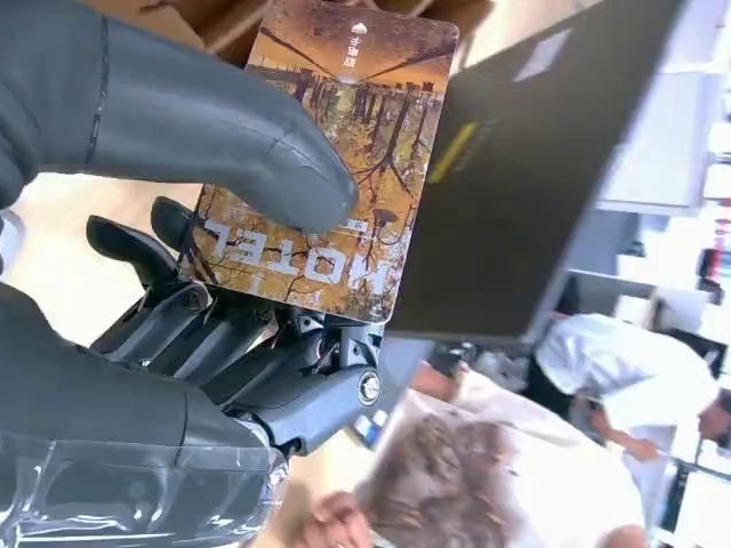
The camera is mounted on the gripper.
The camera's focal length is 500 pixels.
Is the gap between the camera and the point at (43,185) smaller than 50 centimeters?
yes
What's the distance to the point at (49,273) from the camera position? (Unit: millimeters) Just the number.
275
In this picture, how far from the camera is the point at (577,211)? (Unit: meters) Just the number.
0.243
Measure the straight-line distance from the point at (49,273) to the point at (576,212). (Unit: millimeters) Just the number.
287
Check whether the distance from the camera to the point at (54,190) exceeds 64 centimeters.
no
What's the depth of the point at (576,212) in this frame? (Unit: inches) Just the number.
9.6
